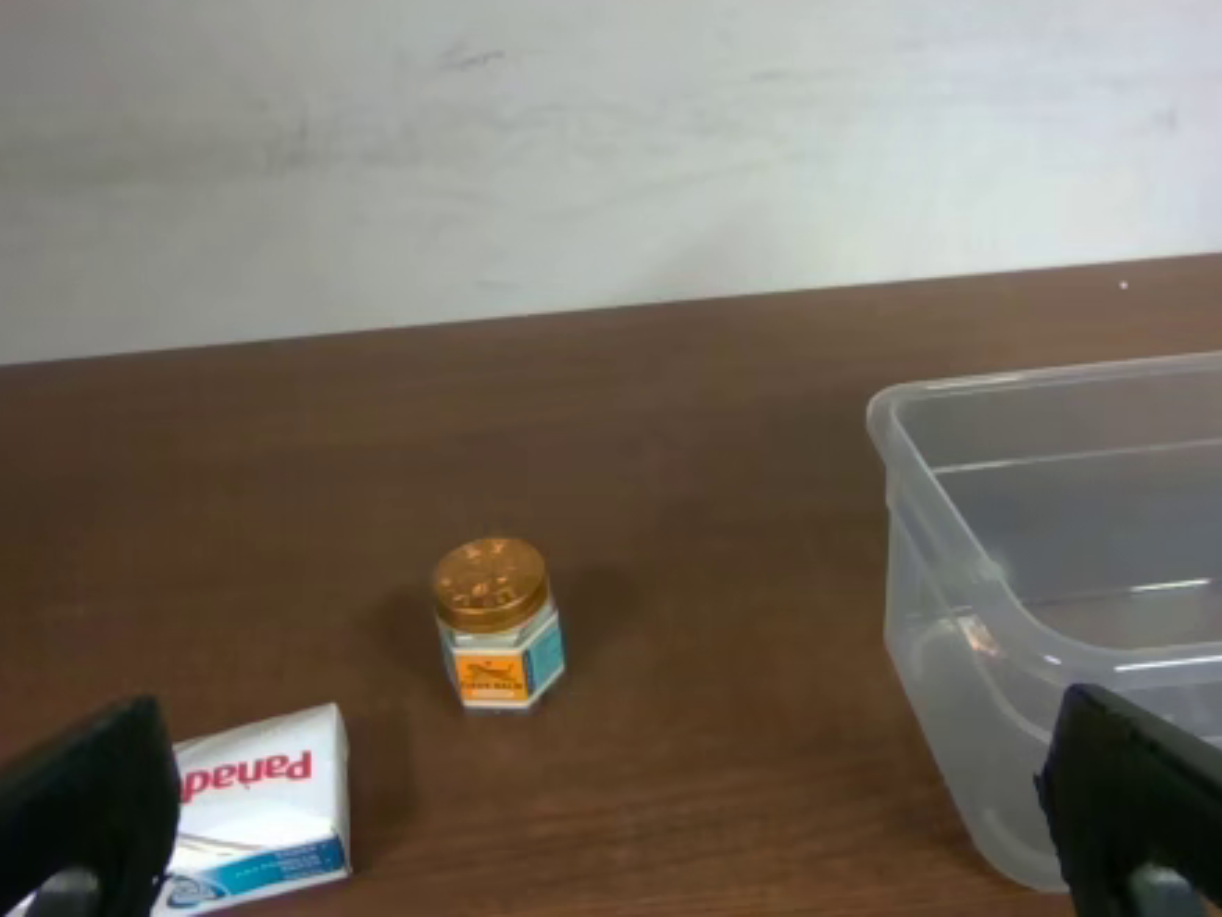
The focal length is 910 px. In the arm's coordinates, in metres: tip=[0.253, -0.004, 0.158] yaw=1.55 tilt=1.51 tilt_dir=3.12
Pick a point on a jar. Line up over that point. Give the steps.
Jar: at (490, 579)
Going straight down, the gripper lands: below the image
Error right in the image ≈ -0.049 m
Error up in the image ≈ 0.167 m
Image right, in the arm's axes = (cos(yaw), sin(yaw)) = (cos(1.55), sin(1.55)) = (0.021, 1.000)
Image up, in the arm's axes = (-sin(yaw), cos(yaw)) = (-1.000, 0.021)
Move = error right · image right + error up · image up = -0.049 · (0.021, 1.000) + 0.167 · (-1.000, 0.021) = (-0.168, -0.045) m
New position = tip + move = (0.253, -0.004) + (-0.168, -0.045) = (0.085, -0.049) m
Length of the move = √((-0.168)² + (-0.045)²) = 0.174 m
Lined up before the move (within 0.02 m)? 0.174 ≥ 0.02, so no
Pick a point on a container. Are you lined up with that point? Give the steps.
Container: at (1201, 529)
Going straight down, the gripper lands: below the image
Error right in the image ≈ 0.204 m
Error up in the image ≈ 0.196 m
Image right, in the arm's axes = (cos(yaw), sin(yaw)) = (cos(1.55), sin(1.55)) = (0.021, 1.000)
Image up, in the arm's axes = (-sin(yaw), cos(yaw)) = (-1.000, 0.021)
Move = error right · image right + error up · image up = 0.204 · (0.021, 1.000) + 0.196 · (-1.000, 0.021) = (-0.192, 0.208) m
New position = tip + move = (0.253, -0.004) + (-0.192, 0.208) = (0.061, 0.204) m
Length of the move = √((-0.192)² + 0.208²) = 0.283 m
Lined up (within 0.02 m)? 0.283 ≥ 0.02, so no
